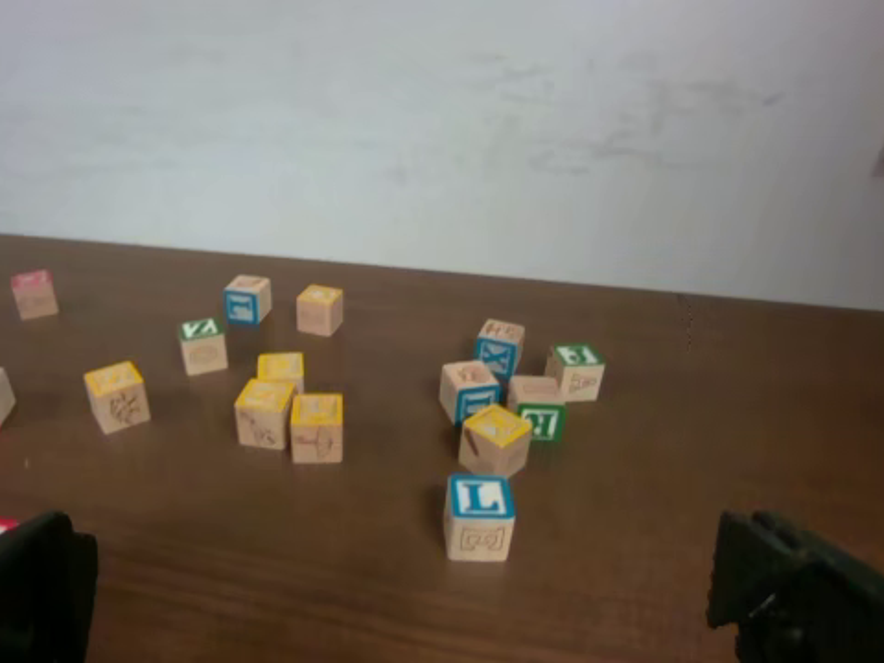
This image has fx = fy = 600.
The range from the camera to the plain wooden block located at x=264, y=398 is 37 cm.
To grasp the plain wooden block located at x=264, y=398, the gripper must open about 3 cm.
